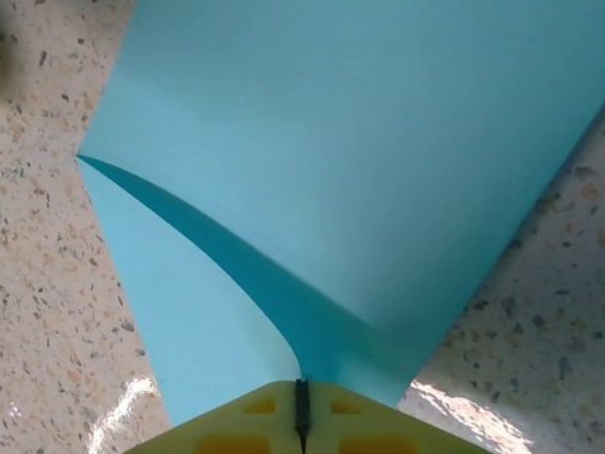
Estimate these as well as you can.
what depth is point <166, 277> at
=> Somewhere near 5.0 in.
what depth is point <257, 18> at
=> Somewhere near 4.1 in.
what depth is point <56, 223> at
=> Somewhere near 5.7 in.
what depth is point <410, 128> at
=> Somewhere near 3.8 in.
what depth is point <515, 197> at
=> Somewhere near 3.6 in.
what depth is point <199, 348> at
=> Somewhere near 5.0 in.
